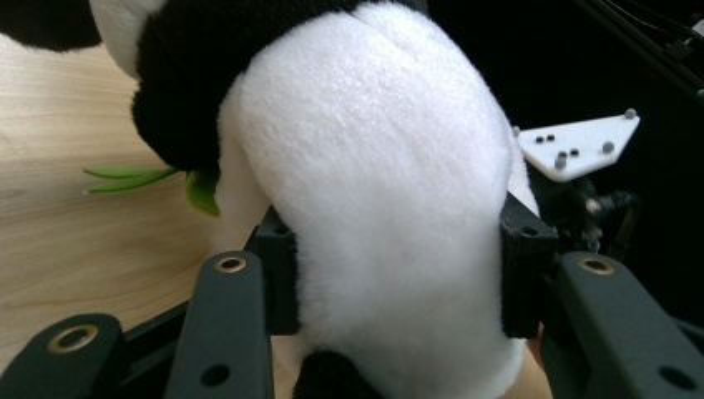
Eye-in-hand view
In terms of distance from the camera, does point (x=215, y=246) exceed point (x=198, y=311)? yes
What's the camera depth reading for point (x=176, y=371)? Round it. I'd say 0.05 metres.
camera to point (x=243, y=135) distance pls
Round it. I'd say 0.09 metres.
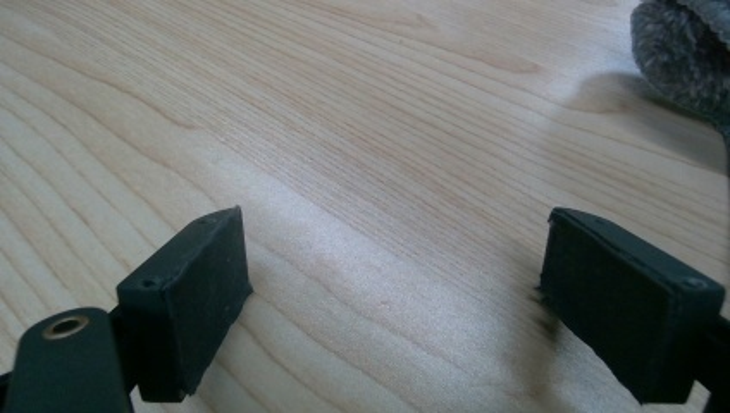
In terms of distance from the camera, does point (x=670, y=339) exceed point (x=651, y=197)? no
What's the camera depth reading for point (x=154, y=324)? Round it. I'd say 0.06 metres.
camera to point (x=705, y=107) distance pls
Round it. I'd say 0.12 metres.
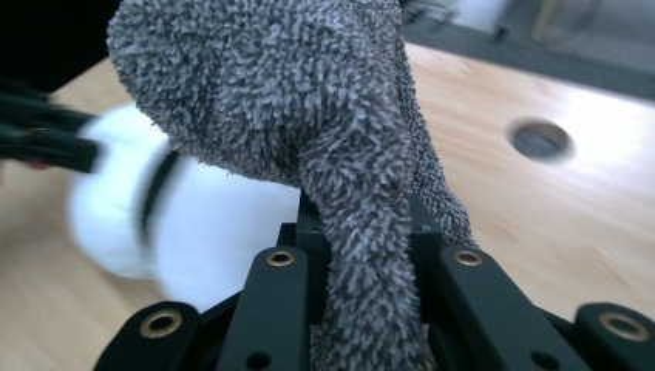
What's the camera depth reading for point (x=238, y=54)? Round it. I'd say 0.08 metres.
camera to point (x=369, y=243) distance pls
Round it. I'd say 0.07 metres.
